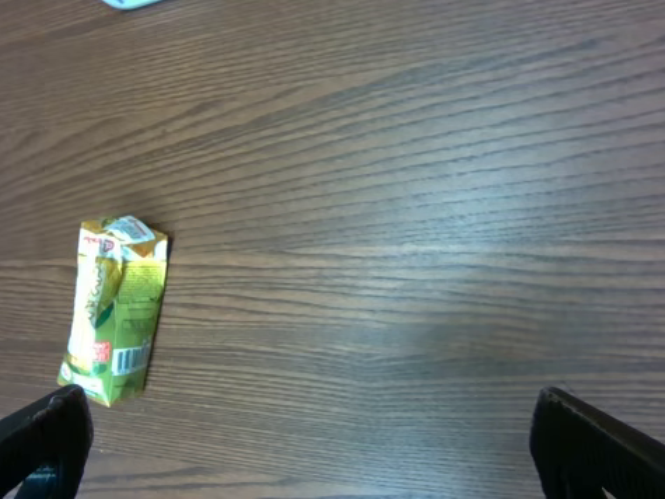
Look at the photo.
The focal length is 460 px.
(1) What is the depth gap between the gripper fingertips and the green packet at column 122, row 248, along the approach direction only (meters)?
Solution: 0.229 m
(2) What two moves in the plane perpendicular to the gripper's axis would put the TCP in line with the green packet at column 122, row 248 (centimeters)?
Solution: 13.9 cm left / 7.0 cm down
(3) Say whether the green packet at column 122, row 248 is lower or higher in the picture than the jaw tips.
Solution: higher
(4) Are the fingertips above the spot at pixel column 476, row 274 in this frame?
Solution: no
